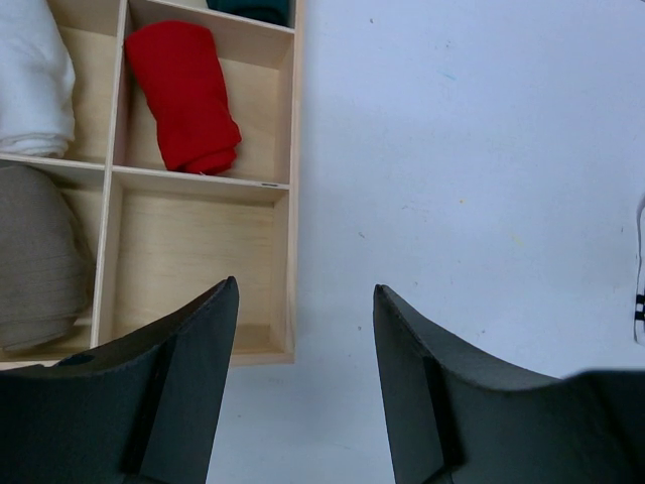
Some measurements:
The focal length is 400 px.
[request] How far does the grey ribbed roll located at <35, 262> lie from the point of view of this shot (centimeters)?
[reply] 20.7 centimeters
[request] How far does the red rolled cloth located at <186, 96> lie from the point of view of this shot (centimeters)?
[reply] 24.4 centimeters
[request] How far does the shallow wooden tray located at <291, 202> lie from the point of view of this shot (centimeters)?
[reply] 25.9 centimeters
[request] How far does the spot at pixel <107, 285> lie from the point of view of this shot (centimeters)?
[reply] 23.1 centimeters
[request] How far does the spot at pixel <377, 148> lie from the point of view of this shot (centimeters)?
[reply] 33.6 centimeters
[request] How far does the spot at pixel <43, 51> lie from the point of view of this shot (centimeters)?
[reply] 22.6 centimeters
